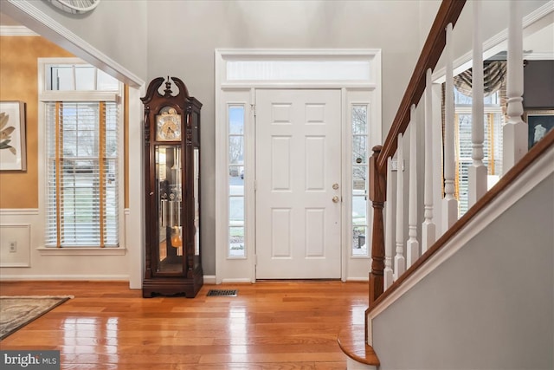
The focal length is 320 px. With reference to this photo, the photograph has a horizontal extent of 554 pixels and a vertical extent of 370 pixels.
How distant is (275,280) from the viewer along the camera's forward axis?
11.7 ft

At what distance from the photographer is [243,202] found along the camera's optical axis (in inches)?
140

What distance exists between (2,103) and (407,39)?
15.0 feet

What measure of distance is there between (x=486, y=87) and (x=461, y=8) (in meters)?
3.09

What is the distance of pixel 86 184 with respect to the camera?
3691 mm

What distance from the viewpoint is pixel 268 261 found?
3566 millimetres

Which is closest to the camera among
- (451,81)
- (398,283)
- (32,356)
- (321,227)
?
(451,81)

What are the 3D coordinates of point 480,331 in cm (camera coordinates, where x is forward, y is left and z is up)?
(91, -58, -41)

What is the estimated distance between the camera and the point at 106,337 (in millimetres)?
2400

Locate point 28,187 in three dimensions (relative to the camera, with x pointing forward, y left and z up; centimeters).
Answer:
(371, 284, -3)

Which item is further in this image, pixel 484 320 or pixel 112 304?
pixel 112 304

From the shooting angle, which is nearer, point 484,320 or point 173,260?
point 484,320

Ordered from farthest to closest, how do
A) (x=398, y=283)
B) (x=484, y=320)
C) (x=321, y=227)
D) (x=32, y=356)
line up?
(x=321, y=227)
(x=32, y=356)
(x=398, y=283)
(x=484, y=320)

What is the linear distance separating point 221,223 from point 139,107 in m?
1.47

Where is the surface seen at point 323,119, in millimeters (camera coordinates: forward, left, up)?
(3535, -507, 720)

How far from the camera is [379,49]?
3484mm

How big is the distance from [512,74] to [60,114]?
4214 millimetres

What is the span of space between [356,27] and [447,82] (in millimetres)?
2752

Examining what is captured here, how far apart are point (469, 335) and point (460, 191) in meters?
3.49

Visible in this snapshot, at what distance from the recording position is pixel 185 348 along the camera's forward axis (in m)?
2.21

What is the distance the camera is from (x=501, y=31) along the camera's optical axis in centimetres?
233

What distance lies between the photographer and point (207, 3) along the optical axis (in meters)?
3.45

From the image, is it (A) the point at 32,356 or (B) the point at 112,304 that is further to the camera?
(B) the point at 112,304
